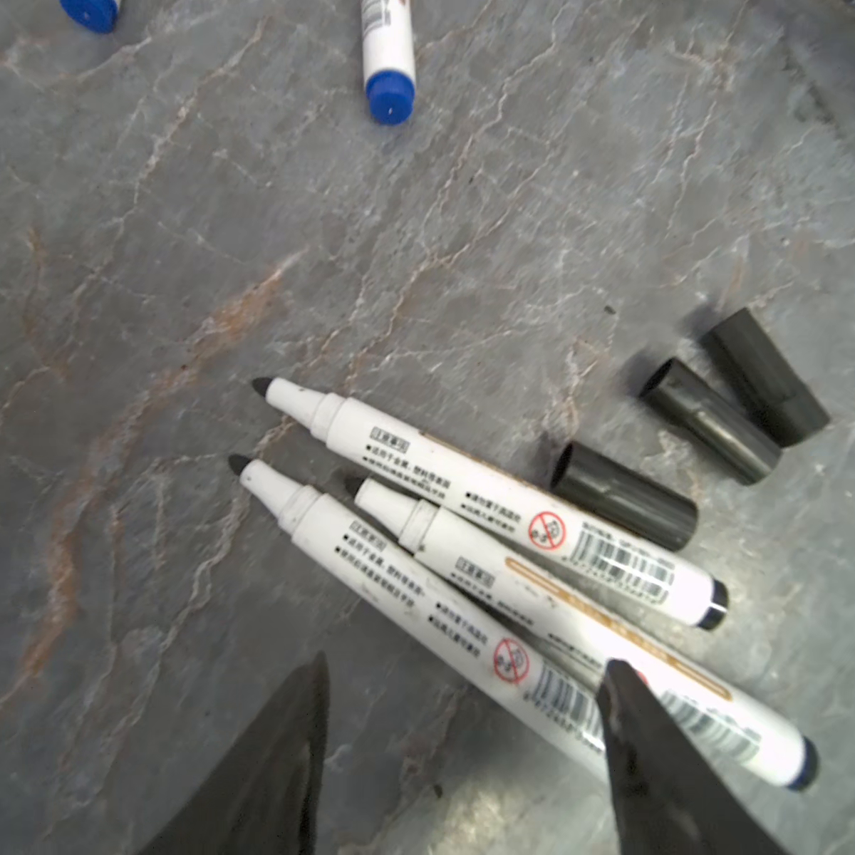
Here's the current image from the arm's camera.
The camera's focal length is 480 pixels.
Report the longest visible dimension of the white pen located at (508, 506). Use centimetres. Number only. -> 12.9
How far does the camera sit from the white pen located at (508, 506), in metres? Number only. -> 0.114
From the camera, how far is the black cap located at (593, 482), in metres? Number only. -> 0.117
